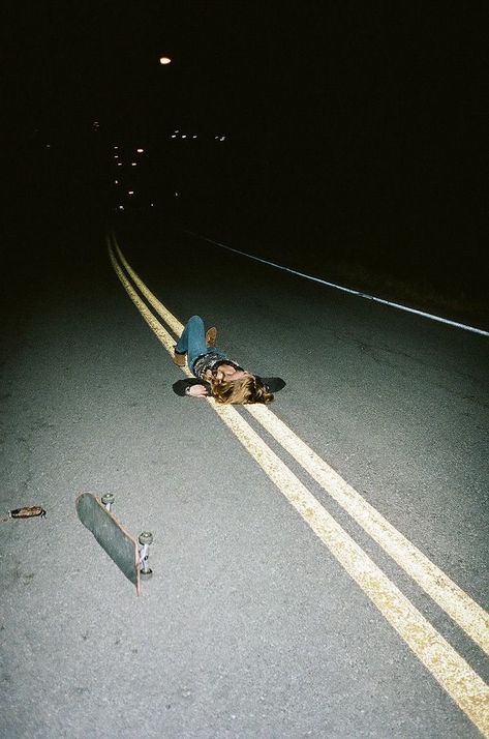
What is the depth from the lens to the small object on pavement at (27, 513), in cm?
302.9
